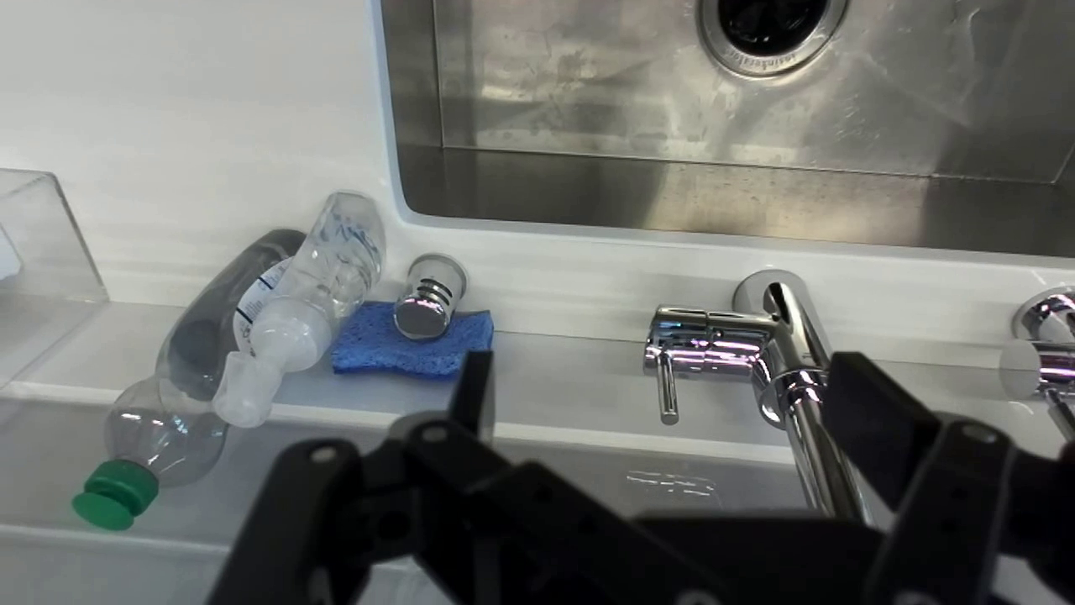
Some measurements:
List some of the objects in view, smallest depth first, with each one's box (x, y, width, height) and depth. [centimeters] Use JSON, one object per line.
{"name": "bottle with green cap", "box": [72, 229, 233, 301], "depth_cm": 36.6}
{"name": "chrome faucet", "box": [643, 270, 225, 253], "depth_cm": 38.8}
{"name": "clear pump bottle", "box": [213, 192, 172, 236], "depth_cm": 41.6}
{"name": "blue sponge", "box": [331, 302, 163, 77], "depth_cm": 45.0}
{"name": "clear acrylic container", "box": [0, 169, 108, 218], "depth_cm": 50.4}
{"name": "stainless steel sink", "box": [382, 0, 693, 256], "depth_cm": 54.9}

